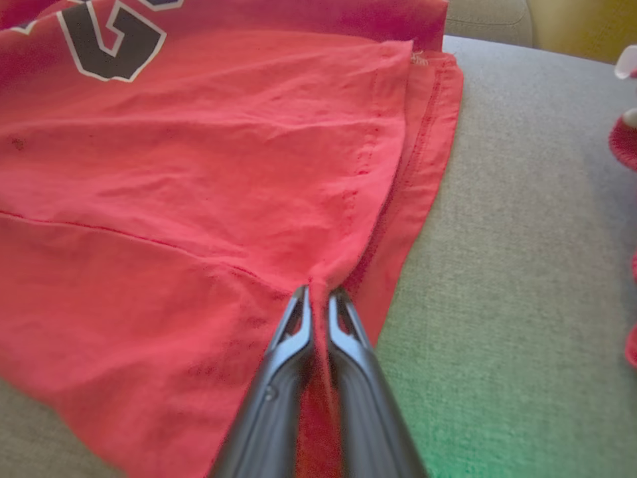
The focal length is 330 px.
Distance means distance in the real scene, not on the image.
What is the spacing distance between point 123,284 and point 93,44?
0.471ft

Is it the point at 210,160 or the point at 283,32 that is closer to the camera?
the point at 210,160

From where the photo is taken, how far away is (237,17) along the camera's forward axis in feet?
0.68

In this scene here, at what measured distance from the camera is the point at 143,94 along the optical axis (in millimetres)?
170

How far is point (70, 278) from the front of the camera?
11.5 cm

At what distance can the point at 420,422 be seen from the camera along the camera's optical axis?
0.09 m

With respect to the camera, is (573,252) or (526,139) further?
(526,139)

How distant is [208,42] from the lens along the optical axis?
20.0 cm

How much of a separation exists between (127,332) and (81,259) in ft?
0.12

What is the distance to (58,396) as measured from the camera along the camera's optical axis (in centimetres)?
9.3

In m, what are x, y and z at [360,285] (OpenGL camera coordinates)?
(0.015, -0.016, -0.114)

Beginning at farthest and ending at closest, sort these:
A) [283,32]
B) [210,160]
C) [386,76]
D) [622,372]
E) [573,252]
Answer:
1. [283,32]
2. [386,76]
3. [210,160]
4. [573,252]
5. [622,372]

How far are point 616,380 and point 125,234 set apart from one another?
172 mm

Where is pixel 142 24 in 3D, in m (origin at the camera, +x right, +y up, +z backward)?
(-0.098, 0.120, -0.187)

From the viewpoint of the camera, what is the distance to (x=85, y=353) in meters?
0.10

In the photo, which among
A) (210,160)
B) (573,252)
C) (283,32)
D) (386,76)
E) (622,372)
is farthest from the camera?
(283,32)

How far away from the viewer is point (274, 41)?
0.664ft

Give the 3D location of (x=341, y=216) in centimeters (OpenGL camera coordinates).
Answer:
(0.9, 0.9, -13.0)

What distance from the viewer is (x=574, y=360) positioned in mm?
100

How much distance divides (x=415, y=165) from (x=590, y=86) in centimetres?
15.0

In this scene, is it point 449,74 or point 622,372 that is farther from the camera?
point 449,74

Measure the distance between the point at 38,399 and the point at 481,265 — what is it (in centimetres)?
15.6

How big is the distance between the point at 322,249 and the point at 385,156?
56mm
